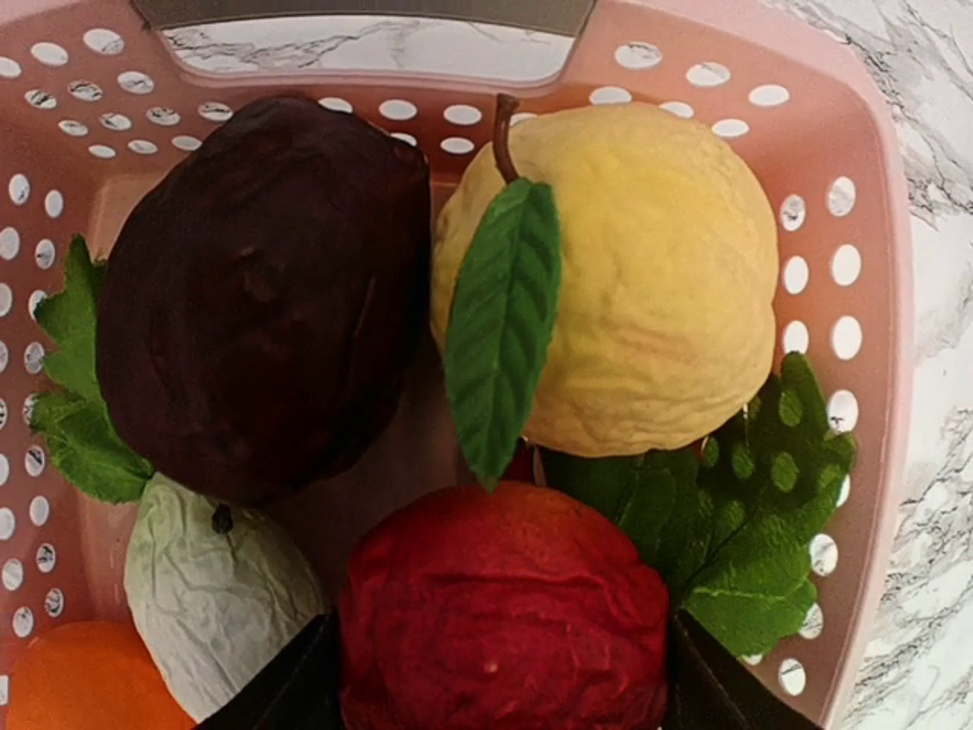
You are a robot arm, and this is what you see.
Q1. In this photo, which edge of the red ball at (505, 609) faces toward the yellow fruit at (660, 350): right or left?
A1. Right.

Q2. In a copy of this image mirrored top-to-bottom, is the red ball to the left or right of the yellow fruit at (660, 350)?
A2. Left.

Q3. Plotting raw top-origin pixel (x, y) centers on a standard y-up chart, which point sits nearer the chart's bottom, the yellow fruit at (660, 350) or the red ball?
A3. The yellow fruit.

